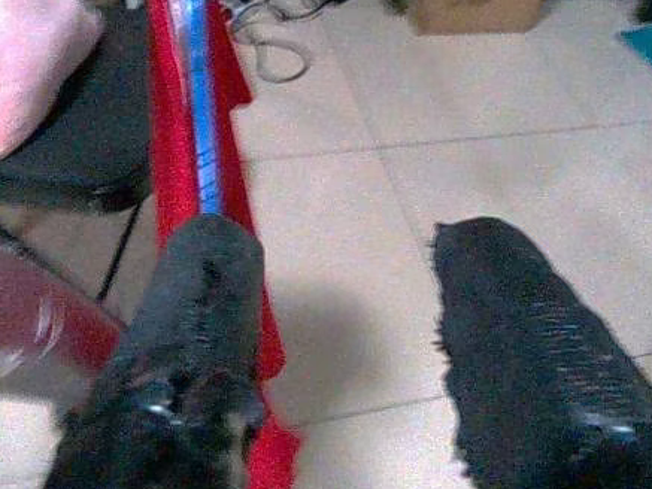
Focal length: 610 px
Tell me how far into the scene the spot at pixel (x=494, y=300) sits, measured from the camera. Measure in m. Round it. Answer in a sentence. Looking through the camera, the spot at pixel (x=494, y=300) is about 0.08 m away.
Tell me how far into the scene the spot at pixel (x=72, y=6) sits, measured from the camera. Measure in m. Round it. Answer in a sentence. Looking through the camera, the spot at pixel (x=72, y=6) is about 0.79 m away.
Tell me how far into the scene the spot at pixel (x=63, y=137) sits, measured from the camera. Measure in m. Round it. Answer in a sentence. Looking through the camera, the spot at pixel (x=63, y=137) is about 0.77 m away.
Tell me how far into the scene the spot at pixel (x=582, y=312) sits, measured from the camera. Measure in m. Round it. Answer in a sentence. Looking through the camera, the spot at pixel (x=582, y=312) is about 0.07 m away.
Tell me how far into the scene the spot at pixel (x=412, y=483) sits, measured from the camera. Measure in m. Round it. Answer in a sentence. Looking through the camera, the spot at pixel (x=412, y=483) is about 0.92 m away.
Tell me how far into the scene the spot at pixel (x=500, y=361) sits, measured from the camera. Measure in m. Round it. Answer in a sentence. Looking through the camera, the spot at pixel (x=500, y=361) is about 0.07 m away.
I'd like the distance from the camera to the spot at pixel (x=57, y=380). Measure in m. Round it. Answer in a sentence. The spot at pixel (x=57, y=380) sits 0.48 m from the camera.
